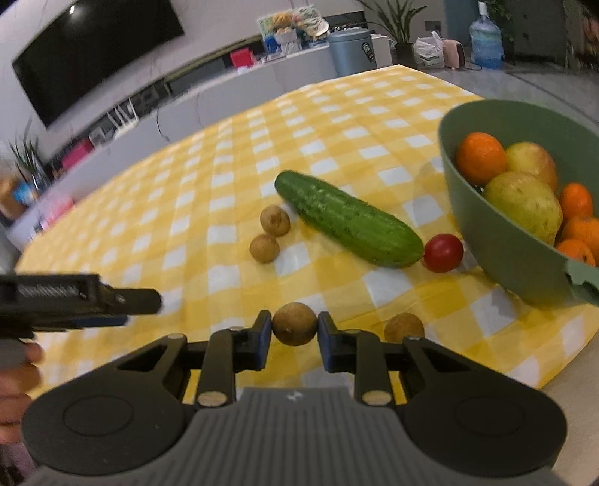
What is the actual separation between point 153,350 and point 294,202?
0.182 m

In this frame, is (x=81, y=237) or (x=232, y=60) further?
(x=232, y=60)

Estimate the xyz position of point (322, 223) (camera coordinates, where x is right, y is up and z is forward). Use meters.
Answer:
(0.022, 0.021, 0.213)

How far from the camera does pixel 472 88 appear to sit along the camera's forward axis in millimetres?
1229

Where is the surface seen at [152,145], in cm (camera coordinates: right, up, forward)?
(-87.6, 65.2, 149.9)

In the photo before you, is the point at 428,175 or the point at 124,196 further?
the point at 124,196

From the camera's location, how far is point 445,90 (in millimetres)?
369

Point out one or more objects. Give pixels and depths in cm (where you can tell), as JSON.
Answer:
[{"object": "grey ridged housing", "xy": [296, 430], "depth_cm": 4.8}, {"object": "yellow checked desk", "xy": [232, 209], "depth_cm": 30.0}, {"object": "little brown fruit", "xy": [295, 323], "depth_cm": 12.2}, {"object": "cucumber", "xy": [348, 221], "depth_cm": 19.5}, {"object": "coiled spring", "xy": [47, 291]}]

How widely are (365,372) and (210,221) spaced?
9.92 inches

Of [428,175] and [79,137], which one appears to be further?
[79,137]

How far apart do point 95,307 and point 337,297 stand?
0.156 meters

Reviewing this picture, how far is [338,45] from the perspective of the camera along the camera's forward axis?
1190 mm

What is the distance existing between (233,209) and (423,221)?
193mm

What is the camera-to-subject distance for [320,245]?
230 mm

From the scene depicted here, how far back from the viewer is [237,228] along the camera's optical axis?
0.276 metres

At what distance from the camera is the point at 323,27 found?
1.356 m

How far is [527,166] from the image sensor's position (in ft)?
0.507

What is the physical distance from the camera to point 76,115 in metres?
1.357
